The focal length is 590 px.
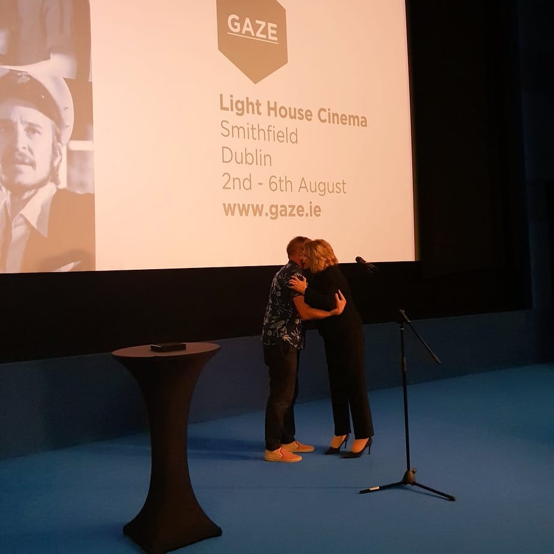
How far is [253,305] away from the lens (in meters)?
4.80

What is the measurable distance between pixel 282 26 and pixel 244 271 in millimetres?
1994

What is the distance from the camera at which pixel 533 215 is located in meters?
6.61

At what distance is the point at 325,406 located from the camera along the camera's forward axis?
480cm

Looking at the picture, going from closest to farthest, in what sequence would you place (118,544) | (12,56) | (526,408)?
(118,544) < (12,56) < (526,408)

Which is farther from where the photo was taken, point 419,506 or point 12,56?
point 12,56

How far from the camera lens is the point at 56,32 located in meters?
3.76

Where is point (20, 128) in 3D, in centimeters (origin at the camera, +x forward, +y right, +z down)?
(362, -158, -91)

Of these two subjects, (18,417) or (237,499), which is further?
(18,417)

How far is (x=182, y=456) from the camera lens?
2395 millimetres

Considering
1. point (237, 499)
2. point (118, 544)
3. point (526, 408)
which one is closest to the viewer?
point (118, 544)

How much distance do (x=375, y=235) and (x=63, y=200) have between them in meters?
2.69

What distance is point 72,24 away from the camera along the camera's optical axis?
12.6 ft

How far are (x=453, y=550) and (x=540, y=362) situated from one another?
5026 millimetres

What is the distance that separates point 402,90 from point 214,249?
2.54m

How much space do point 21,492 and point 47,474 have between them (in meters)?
0.28

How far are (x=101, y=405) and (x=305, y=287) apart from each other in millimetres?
1727

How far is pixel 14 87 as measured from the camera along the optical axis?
359 cm

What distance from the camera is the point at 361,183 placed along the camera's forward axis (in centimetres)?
515

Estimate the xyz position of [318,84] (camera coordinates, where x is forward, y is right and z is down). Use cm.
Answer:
(491, 34, -161)

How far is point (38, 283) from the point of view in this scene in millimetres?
3803

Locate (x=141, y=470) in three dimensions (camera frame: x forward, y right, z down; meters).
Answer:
(3.29, -0.76, 1.08)

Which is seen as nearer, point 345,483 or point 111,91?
point 345,483
